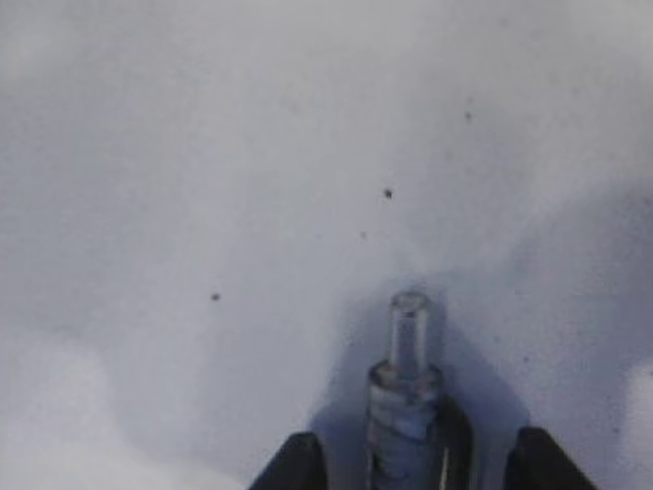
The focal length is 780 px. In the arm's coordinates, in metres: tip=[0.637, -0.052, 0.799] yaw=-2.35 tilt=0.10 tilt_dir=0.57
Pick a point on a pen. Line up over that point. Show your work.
Pen: pixel (406, 489)
Spot straight below the gripper: (409, 453)
Gap right in the picture ~ 0.000 m
Gap up in the picture ~ 0.001 m
Picture right, in the arm's axes = (cos(yaw), sin(yaw)) = (cos(-2.35), sin(-2.35)) = (-0.703, -0.711)
Picture up, in the arm's axes = (-sin(yaw), cos(yaw)) = (0.711, -0.703)
Move = gap right * picture right + gap up * picture up = 0.000 * (-0.703, -0.711) + 0.001 * (0.711, -0.703) = (0.001, -0.001) m
New position = tip + move = (0.637, -0.052) + (0.001, -0.001) = (0.638, -0.053) m
Distance to move = sqrt(0.001**2 + (-0.001)**2) = 0.001 m
Lined up to begin with (within 0.02 m)? 0.001 < 0.02, so yes
